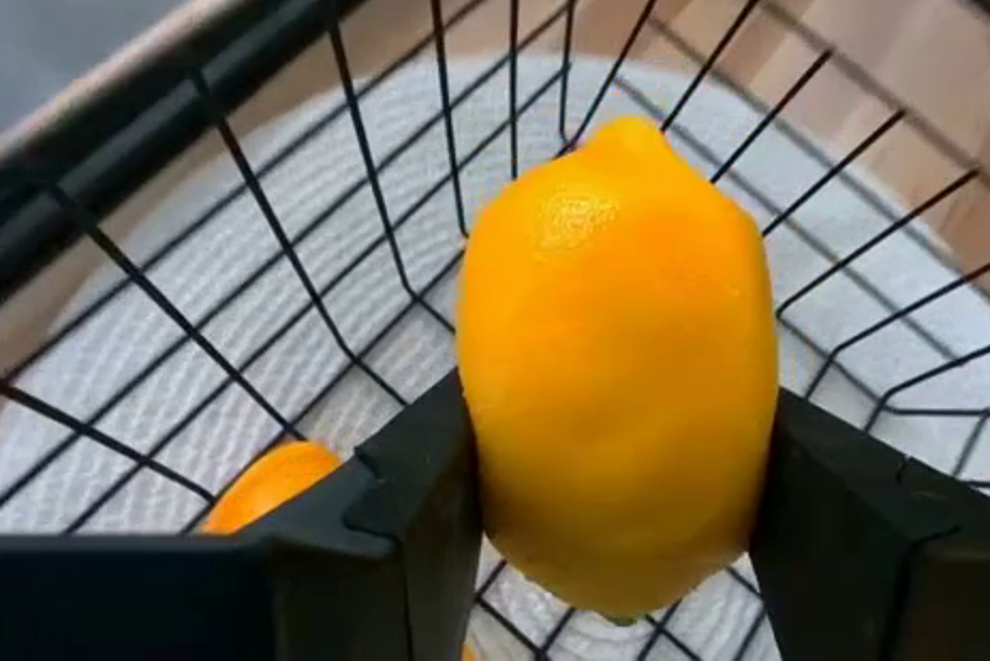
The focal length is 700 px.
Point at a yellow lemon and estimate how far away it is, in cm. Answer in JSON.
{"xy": [614, 394], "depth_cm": 8.2}
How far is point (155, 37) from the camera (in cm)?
25.1
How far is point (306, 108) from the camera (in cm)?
25.0
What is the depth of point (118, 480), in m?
0.20
